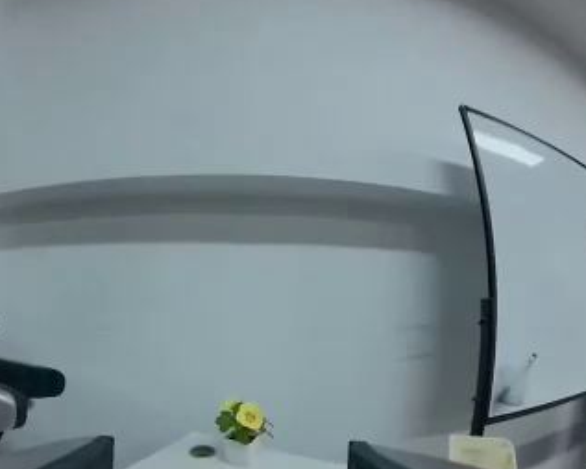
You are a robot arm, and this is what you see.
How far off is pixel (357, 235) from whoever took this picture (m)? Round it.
roughly 0.97 m

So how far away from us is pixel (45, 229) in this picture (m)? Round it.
roughly 0.73 m

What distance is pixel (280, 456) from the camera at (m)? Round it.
roughly 0.51 m

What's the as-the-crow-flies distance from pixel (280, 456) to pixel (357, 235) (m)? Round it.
roughly 0.72 m

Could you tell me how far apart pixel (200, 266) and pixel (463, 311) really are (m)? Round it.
roughly 0.96 m

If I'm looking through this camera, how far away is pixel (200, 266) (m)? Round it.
roughly 0.82 m

